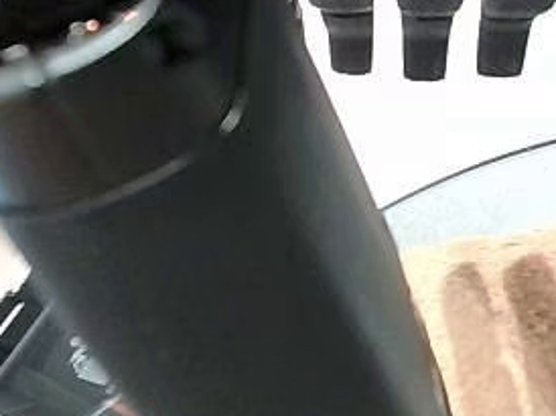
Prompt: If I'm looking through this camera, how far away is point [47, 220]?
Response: Looking through the camera, point [47, 220] is about 64mm away.

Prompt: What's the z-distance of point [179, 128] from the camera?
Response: From where the picture was taken, point [179, 128] is about 64mm away.

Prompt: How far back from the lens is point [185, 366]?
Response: The camera sees point [185, 366] at a depth of 76mm.

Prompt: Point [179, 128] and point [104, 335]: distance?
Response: The distance of point [179, 128] from point [104, 335] is about 27mm.

